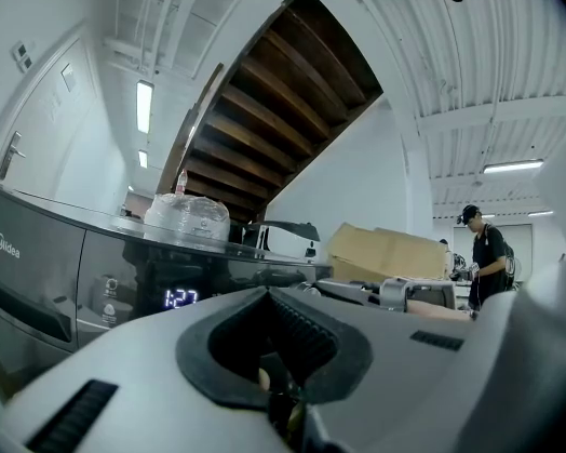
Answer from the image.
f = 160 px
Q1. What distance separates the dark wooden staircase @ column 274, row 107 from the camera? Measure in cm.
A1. 126.8 cm or so.

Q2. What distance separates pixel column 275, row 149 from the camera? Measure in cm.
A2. 164.6 cm or so.

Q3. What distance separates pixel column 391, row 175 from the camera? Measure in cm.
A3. 127.0 cm or so.

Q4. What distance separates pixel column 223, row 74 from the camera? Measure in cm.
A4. 93.7 cm or so.

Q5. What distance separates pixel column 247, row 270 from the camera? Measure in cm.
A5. 17.2 cm or so.

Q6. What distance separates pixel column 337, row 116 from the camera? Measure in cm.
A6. 142.7 cm or so.

